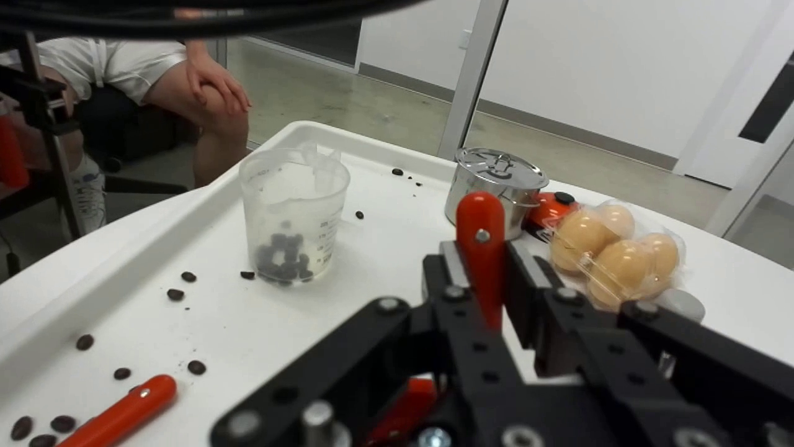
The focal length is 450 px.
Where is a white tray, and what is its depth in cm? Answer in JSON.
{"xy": [298, 133], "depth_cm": 55.3}
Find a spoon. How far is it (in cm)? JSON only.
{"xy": [481, 216], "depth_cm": 16.4}
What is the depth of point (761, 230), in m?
1.151
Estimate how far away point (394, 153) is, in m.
0.557
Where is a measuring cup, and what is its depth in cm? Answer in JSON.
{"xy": [291, 216], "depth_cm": 31.8}
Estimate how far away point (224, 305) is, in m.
0.328
